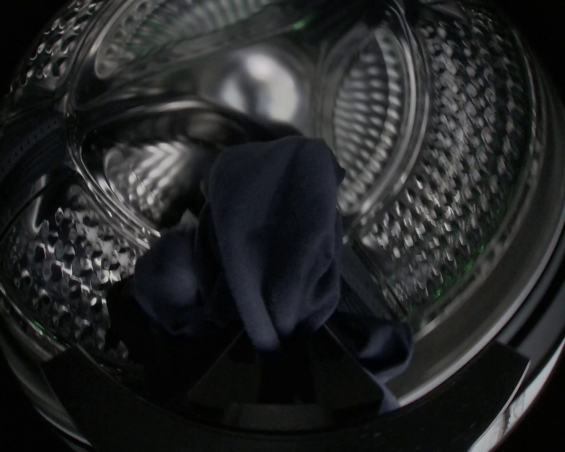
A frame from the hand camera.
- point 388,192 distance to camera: 9.4 inches
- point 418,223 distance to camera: 7.4 inches
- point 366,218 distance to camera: 10.2 inches
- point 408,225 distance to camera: 8.0 inches
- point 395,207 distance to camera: 9.0 inches
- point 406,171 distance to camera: 8.4 inches
